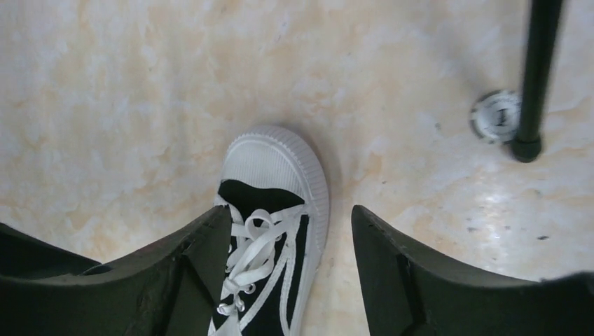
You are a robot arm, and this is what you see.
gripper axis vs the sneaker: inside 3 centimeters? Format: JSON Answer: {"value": false}
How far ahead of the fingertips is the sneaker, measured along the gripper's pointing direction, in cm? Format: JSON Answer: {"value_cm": 6.1}
